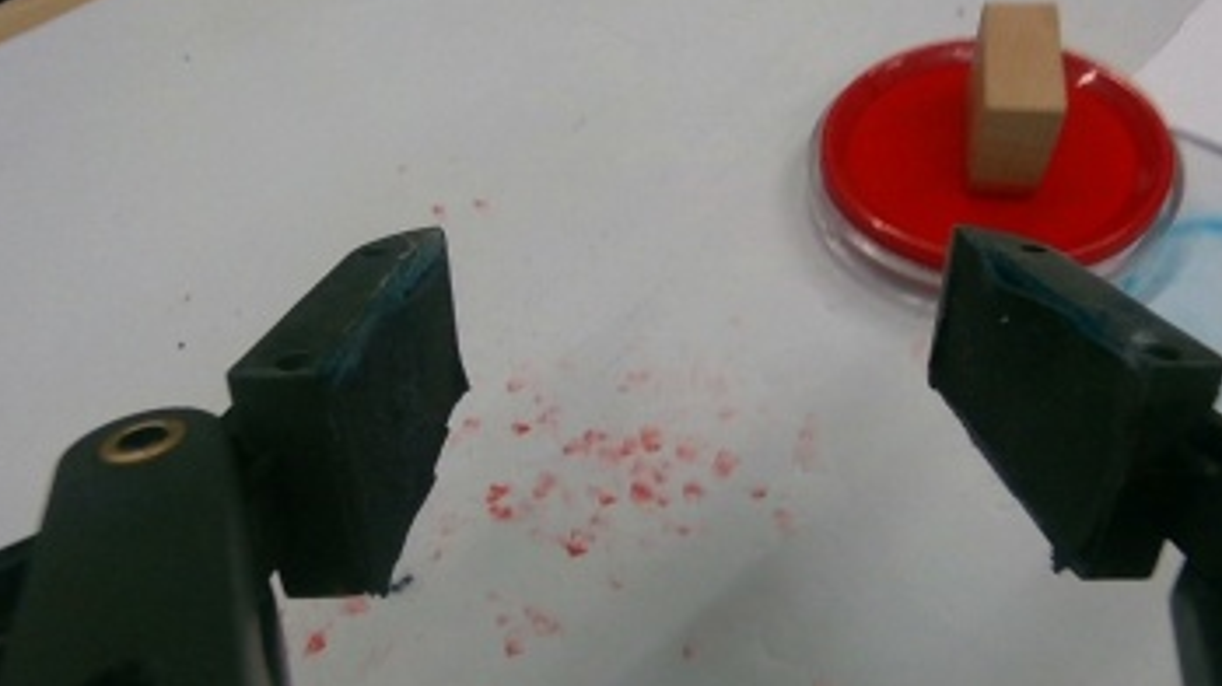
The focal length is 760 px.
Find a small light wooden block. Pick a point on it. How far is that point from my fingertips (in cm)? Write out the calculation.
Where the fingertips would meet: pixel (692, 296), depth: about 10.8 cm
Small light wooden block: pixel (1017, 110), depth: about 14.4 cm
Forward = object depth - fingertip depth = 14.4 - 10.8 = 3.6 cm
Right of the fingertips: about 6.3 cm
Down from the fingertips: about -3.7 cm
Total distance = sqrt(forward^2 + right^2 + down^2) = sqrt(3.6^2 + 6.3^2 + (-3.7)^2) = 8.1 cm
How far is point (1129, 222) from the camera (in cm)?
15.4
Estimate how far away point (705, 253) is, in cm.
18.5
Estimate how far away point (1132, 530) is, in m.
0.077
